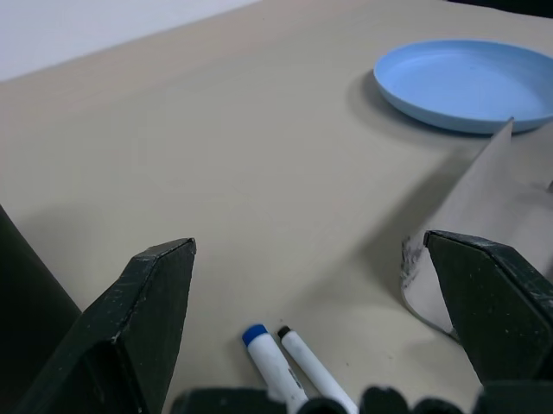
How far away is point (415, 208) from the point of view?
0.230 metres

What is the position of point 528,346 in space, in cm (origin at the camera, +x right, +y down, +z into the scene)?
(4.7, 2.6, 6.3)

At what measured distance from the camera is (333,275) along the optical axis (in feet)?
0.628

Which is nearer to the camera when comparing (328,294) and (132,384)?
(132,384)

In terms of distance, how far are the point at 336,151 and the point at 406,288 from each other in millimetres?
142

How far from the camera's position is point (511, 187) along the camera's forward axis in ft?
0.768

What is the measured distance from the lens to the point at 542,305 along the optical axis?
0.061 m

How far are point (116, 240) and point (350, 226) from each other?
5.95 inches

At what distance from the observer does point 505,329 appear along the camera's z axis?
69 millimetres

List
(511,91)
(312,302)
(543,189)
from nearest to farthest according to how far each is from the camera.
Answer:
(312,302) → (543,189) → (511,91)

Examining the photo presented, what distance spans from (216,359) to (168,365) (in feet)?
0.288

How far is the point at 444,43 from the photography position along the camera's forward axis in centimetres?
39.3

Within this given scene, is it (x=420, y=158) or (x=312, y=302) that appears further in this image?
(x=420, y=158)

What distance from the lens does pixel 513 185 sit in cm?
23.6

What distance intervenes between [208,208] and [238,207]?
2.1cm

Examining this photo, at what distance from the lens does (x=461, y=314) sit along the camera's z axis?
0.086 meters

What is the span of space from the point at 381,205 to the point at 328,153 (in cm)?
7.1

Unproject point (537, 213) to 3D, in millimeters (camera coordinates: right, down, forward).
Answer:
(169, 3, 217)

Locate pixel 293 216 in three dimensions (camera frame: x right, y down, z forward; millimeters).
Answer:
(11, 6, 227)

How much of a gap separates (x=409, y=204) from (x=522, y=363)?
0.577 feet

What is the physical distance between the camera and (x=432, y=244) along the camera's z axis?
104mm

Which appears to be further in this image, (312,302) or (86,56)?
(86,56)

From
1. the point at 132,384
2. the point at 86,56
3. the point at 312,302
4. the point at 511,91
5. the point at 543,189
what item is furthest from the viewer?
the point at 86,56
